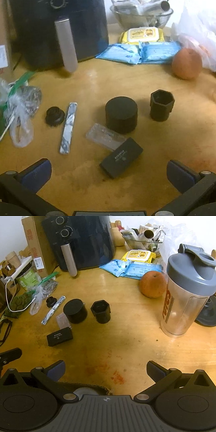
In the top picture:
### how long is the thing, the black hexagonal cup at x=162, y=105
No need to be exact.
6 centimeters

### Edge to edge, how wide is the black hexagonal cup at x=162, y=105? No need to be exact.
4 centimeters

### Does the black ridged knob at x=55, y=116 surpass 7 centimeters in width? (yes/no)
no

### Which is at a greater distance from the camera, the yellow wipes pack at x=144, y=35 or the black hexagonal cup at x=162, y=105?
the yellow wipes pack

